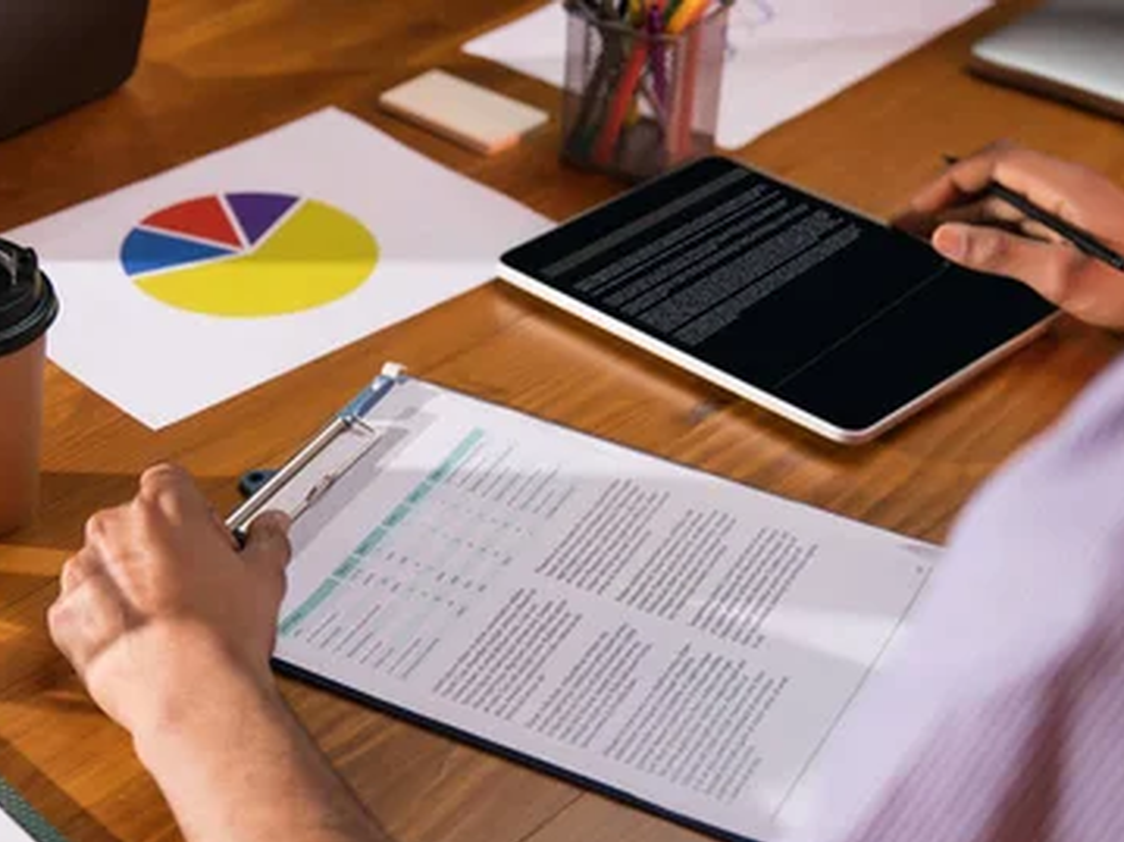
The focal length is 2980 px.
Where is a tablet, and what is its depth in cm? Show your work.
Pixel: (781, 295)
Endpoints: (511, 251), (1019, 345)
Apparent size = √((1019 - 511)² + (345 - 251)²) = 517 px
Actual size ≈ 23.7 cm
Distance = focal length × actual size / apparent size = 2980 × 23.7 / 517 = 136.6 cm
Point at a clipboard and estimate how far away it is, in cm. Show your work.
Pixel: (355, 452)
Endpoints: (286, 464), (806, 765)
Apparent size = √((806 - 286)² + (765 - 464)²) = 601 px
Actual size ≈ 25.3 cm
Distance = focal length × actual size / apparent size = 2980 × 25.3 / 601 = 125.4 cm
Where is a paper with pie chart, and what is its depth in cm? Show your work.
Pixel: (261, 261)
Endpoints: (54, 323), (530, 211)
Apparent size = √((530 - 54)² + (323 - 211)²) = 489 px
Actual size ≈ 23.1 cm
Distance = focal length × actual size / apparent size = 2980 × 23.1 / 489 = 140.8 cm
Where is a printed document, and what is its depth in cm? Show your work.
Pixel: (596, 605)
Endpoints: (295, 530), (865, 680)
Apparent size = √((865 - 295)² + (680 - 530)²) = 589 px
Actual size ≈ 23.5 cm
Distance = focal length × actual size / apparent size = 2980 × 23.5 / 589 = 118.9 cm
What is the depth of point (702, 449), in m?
1.286
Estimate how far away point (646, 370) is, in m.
1.338
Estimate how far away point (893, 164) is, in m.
1.506
